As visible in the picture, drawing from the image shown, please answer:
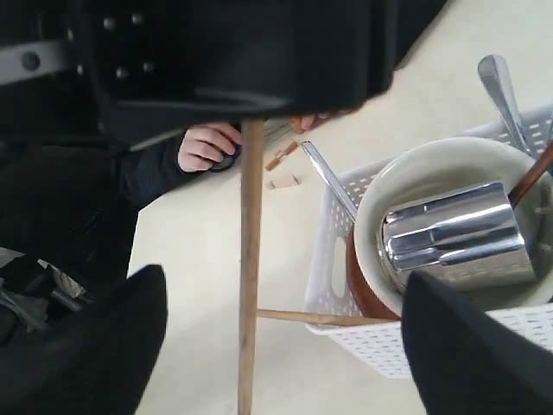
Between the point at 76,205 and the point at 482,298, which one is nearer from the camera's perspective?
the point at 482,298

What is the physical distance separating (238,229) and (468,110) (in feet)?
1.024

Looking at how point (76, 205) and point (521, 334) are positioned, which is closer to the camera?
point (521, 334)

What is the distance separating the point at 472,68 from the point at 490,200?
1.011 ft

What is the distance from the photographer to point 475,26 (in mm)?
558

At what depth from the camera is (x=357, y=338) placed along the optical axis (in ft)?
0.901

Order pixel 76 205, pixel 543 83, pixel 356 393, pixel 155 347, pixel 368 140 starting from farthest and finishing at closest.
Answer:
pixel 76 205, pixel 368 140, pixel 543 83, pixel 356 393, pixel 155 347

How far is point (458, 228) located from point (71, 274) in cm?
130.9

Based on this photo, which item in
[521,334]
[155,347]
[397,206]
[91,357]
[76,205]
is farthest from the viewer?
[76,205]

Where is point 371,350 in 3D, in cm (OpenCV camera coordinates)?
(6.3, 10.6, 28.3)

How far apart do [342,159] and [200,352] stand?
0.279m

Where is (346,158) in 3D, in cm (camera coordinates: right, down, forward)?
(8.8, -3.9, 53.3)

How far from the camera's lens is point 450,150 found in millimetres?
291

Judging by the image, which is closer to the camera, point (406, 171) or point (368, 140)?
point (406, 171)

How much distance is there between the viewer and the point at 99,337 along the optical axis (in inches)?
3.11

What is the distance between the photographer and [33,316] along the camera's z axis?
1479mm

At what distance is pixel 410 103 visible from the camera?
0.529 m

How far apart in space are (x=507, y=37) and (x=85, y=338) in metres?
0.563

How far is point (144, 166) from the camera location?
74.8 cm

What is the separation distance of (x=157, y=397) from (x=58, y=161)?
3.388 ft

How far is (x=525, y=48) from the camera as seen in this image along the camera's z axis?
47.4cm

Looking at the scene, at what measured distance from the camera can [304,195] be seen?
534 millimetres

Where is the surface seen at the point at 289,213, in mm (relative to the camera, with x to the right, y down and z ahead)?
(16, 30, 528)
